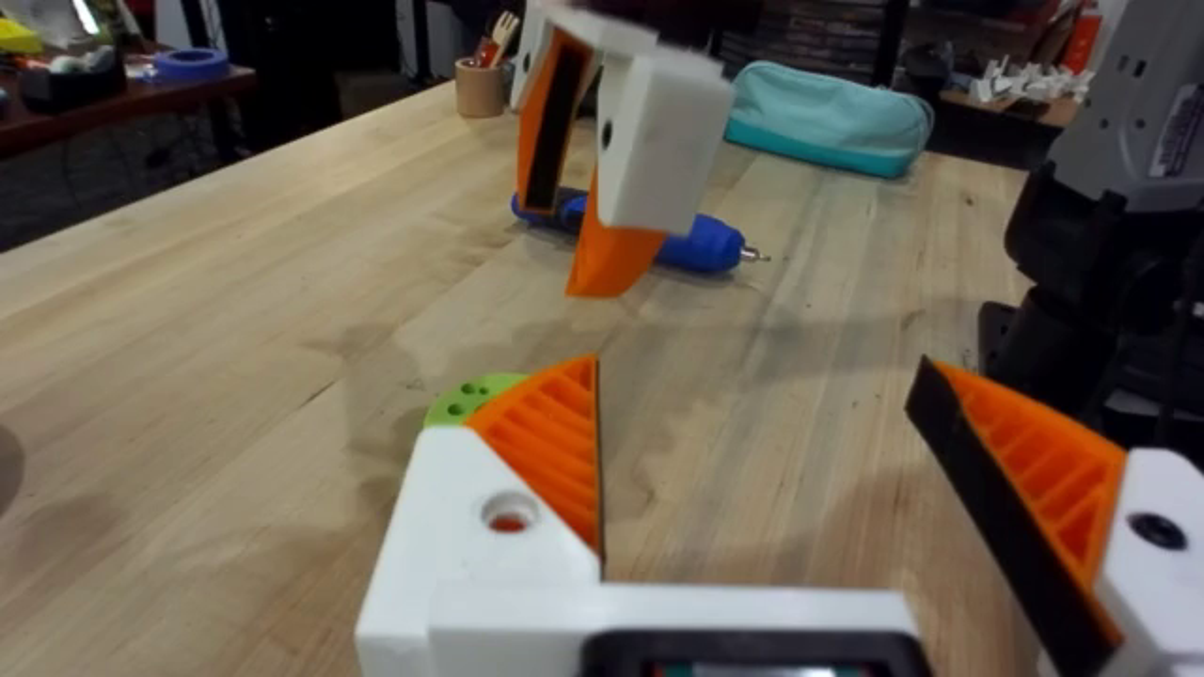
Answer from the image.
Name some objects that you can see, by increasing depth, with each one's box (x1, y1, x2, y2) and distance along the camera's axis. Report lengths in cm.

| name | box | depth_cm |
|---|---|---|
| green plastic object | [423, 372, 527, 429] | 39.0 |
| blue electric screwdriver | [512, 188, 769, 275] | 55.4 |
| teal zippered pouch | [724, 60, 935, 179] | 80.7 |
| brown cup | [455, 56, 504, 118] | 84.8 |
| blue tape roll | [154, 49, 230, 83] | 144.2 |

